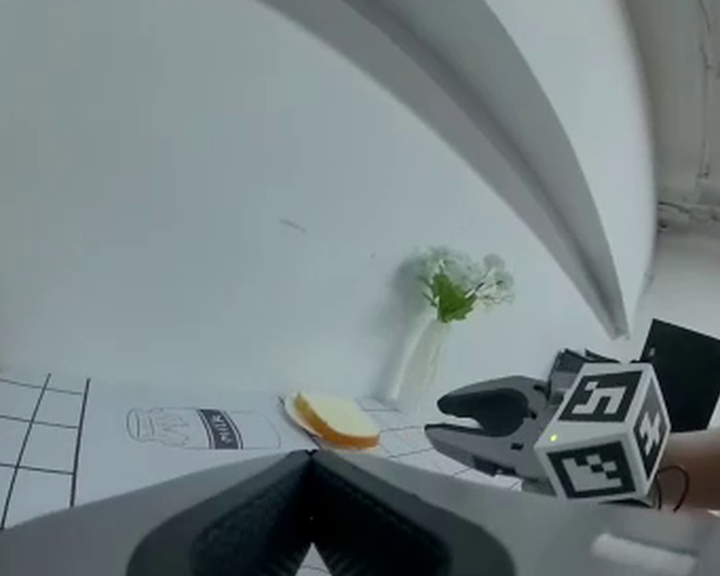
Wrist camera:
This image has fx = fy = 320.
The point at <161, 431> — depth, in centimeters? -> ~29.9 cm
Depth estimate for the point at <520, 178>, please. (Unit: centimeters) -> ~87.9 cm
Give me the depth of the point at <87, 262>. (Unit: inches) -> ~11.7 in
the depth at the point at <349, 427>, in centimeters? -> ~45.3 cm
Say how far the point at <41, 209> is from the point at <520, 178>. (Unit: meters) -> ~1.064 m
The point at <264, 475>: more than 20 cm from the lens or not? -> no
